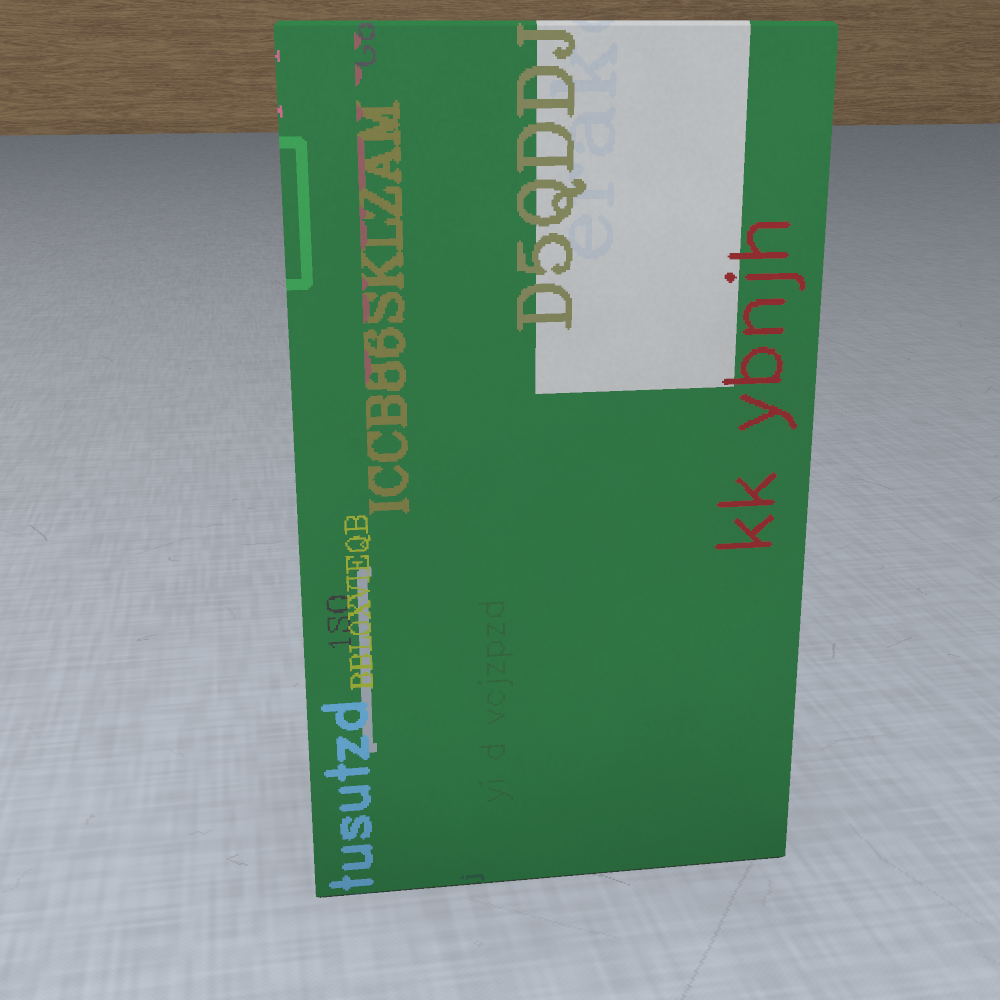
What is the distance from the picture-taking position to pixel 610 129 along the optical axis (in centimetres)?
23.1

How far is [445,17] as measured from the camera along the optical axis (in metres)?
3.27

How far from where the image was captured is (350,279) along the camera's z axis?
23.1 centimetres

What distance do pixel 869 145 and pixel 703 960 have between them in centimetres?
262.2

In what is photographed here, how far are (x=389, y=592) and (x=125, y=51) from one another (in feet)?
10.50

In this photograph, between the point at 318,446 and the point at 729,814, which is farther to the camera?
the point at 729,814

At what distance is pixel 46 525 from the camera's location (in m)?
0.48

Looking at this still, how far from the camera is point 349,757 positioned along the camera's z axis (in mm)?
257

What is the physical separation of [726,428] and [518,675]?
2.30 inches

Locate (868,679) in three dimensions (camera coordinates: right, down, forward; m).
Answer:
(0.094, 0.046, 0.358)

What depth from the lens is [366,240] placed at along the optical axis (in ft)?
0.75

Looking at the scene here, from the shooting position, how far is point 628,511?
0.823 feet

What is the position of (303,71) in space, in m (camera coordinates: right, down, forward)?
(-0.031, -0.067, 0.221)

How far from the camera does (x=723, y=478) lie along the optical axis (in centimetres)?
25.2

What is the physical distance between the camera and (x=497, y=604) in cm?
25.2

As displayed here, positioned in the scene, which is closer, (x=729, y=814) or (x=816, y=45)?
(x=816, y=45)

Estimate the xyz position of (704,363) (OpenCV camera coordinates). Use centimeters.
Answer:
(3.6, -2.4, 24.5)

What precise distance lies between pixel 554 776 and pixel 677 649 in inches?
1.32

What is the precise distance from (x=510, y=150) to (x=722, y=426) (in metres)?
0.06

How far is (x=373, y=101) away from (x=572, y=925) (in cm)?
14.9
